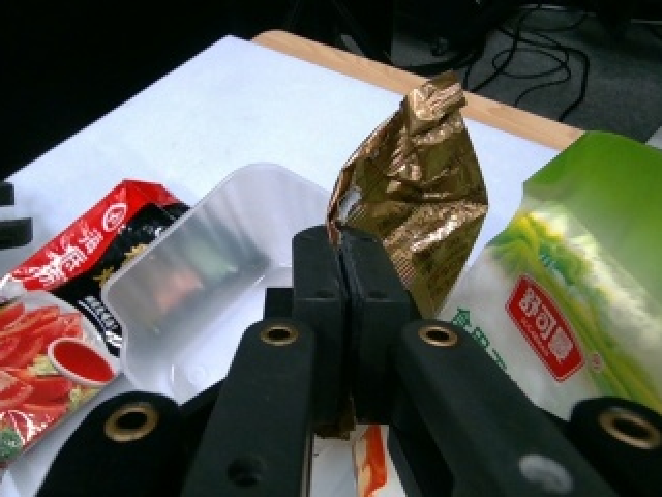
Q: Taking 70cm as the threshold, is the spot at 189,332 beyond it from the camera? Write 1 for yes and 0 for no.
A: 0
Q: Taking 30cm as the threshold, is the spot at 352,131 beyond it from the camera? Write 1 for yes and 0 for no.
A: 1
Q: Taking 30cm as the threshold, is the spot at 658,218 beyond it from the camera? Write 1 for yes and 0 for no.
A: 0
Q: Taking 11cm as the threshold, is the spot at 613,181 beyond it from the camera? Write 1 for yes and 0 for no.
A: 1
Q: Taking 60cm as the threshold, is the spot at 629,123 beyond it from the camera? Write 1 for yes and 0 for no.
A: 1
Q: Taking 200cm as the threshold, is the spot at 619,119 beyond it from the camera? Write 1 for yes and 0 for no.
A: 0
Q: how far away is the spot at 193,218 from the camera in this shot
Report lengths in cm. Answer in a sentence.
A: From the lens, the spot at 193,218 is about 25.4cm away.
